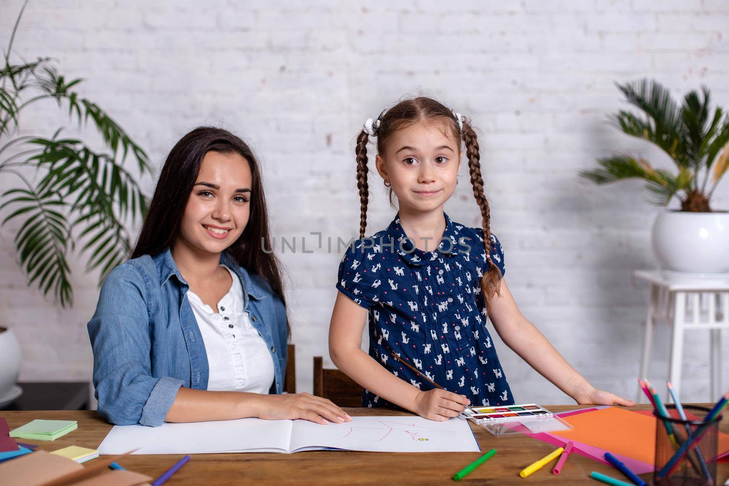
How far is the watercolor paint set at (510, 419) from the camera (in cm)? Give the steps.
Opposite edges: (462, 413), (571, 427)
Physical size across the view ~ 18.4 cm
Apparent size = sqrt((571 - 462)**2 + (427 - 413)**2) = 110 px
Focal length ~ 620 px
Distance = focal length * physical size / apparent size = 620 * 18.4 / 110 = 103.7 cm
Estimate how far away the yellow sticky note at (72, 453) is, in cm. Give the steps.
Opposite edges: (50, 452), (99, 454)
Physical size across the view ~ 7.1 cm
Apparent size = sqrt((99 - 50)**2 + (454 - 452)**2) = 49 px
Distance = focal length * physical size / apparent size = 620 * 7.1 / 49 = 89.8 cm
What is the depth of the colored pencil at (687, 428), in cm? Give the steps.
Opposite edges: (668, 382), (709, 481)
Physical size across the view ~ 13.0 cm
Apparent size = sqrt((709 - 668)**2 + (481 - 382)**2) = 107 px
Distance = focal length * physical size / apparent size = 620 * 13.0 / 107 = 75.3 cm
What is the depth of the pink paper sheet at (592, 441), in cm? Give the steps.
Opposite edges: (532, 433), (652, 471)
Physical size across the view ~ 18.6 cm
Apparent size = sqrt((652 - 532)**2 + (471 - 433)**2) = 126 px
Distance = focal length * physical size / apparent size = 620 * 18.6 / 126 = 91.5 cm
